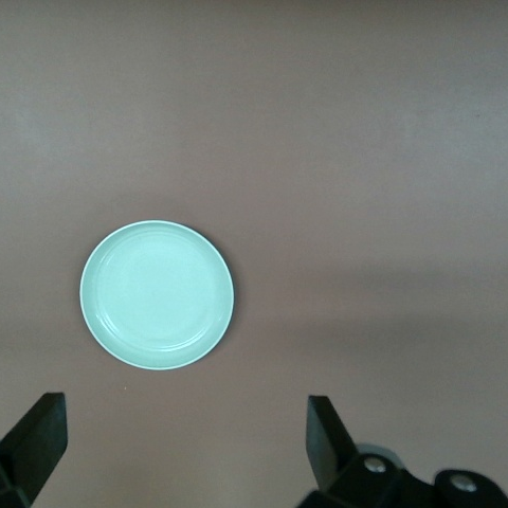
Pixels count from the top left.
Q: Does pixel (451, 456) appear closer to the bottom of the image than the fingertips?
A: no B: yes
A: B
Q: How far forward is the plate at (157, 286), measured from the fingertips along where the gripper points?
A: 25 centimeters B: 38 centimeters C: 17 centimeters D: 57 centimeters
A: B
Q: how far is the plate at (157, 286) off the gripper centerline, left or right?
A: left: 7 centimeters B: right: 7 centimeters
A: A
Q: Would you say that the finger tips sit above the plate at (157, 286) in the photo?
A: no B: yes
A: A
